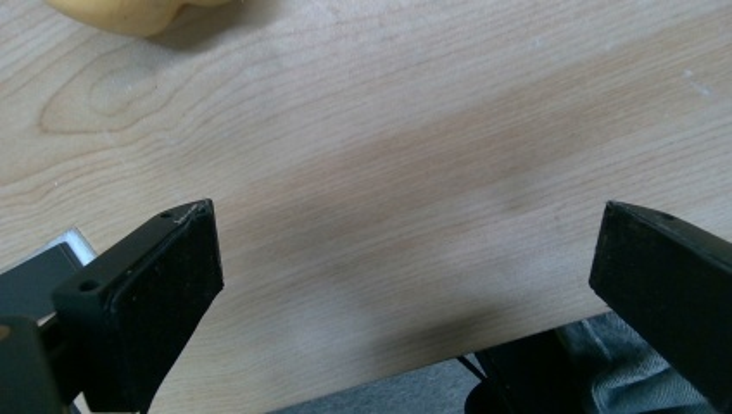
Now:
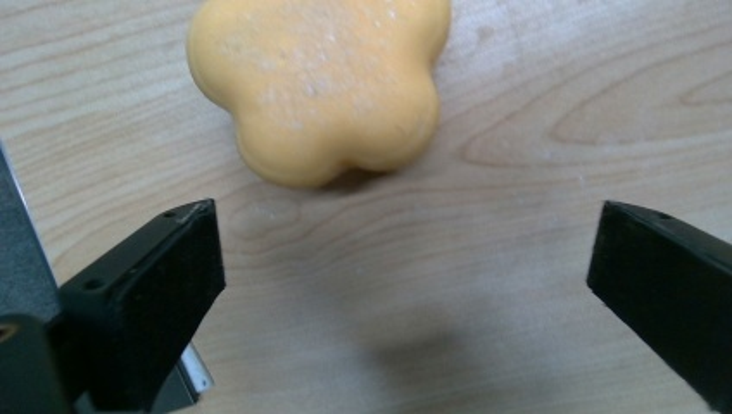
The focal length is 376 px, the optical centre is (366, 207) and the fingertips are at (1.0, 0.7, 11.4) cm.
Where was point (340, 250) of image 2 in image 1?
[204, 115]
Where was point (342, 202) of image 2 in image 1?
[192, 63]
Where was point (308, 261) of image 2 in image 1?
[173, 131]
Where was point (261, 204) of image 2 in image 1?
[116, 75]
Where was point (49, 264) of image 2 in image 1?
out of view
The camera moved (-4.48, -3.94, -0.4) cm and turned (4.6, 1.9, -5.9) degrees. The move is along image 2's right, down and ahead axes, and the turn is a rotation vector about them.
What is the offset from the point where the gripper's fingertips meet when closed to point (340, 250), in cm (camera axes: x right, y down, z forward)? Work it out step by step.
Match in image 1: (204, 115)
Lens distortion: small
With the camera's turn undone = (204, 115) rotated by (-4.6, -1.9, 5.9) degrees = (201, 129)
Shift in x = 201 - 340 = -139 px
Pixels from centre = 201 - 366 = -165 px
Depth = (focal length * move right - pixels from centre * move ahead) / shift = (376 * (-4.48) - (-165) * (-0.4)) / (-139) = (-1684.48 - 66) / (-139) = -1750.48 / (-139) = 12.6 cm
Right of the camera = (x - centre x) * depth / focal length = (340 - 366) * 12.6 / 376 = -0.9 cm
Down from the camera = (y - centre y) * depth / focal length = (250 - 207) * 12.6 / 376 = 1.4 cm
From the fingertips = (right, down, depth) - fingertips = (-0.9, 1.4, 12.6) - (1.0, 0.7, 11.4) = (-1.9, 0.7, 1.2) cm
Between the fingers? maybe
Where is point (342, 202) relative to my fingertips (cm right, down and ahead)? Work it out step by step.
Match in image 1: (192, 63)
Lens distortion: small
With the camera's turn undone = (192, 63) rotated by (-4.6, -1.9, 5.9) degrees = (196, 77)
Shift in x = 196 - 342 = -146 px
Pixels from centre = 196 - 366 = -170 px
Depth = (focal length * move right - pixels from centre * move ahead) / shift = (376 * (-4.48) - (-170) * (-0.4)) / (-146) = (-1684.48 - 68) / (-146) = -1752.48 / (-146) = 12.0 cm
Right of the camera = (x - centre x) * depth / focal length = (342 - 366) * 12.0 / 376 = -0.8 cm
Down from the camera = (y - centre y) * depth / focal length = (202 - 207) * 12.0 / 376 = -0.2 cm
From the fingertips = (right, down, depth) - fingertips = (-0.8, -0.2, 12.0) - (1.0, 0.7, 11.4) = (-1.8, -0.9, 0.6) cm
Between the fingers? maybe
